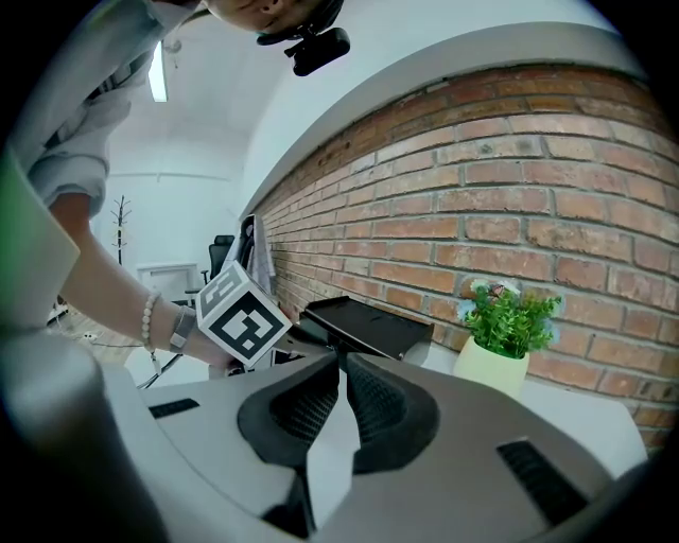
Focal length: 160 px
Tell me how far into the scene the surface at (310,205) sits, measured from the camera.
I'd say 75.7 centimetres.
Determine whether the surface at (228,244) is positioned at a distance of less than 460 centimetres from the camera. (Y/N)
Y.
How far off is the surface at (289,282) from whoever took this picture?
Roughly 98.0 centimetres from the viewpoint.
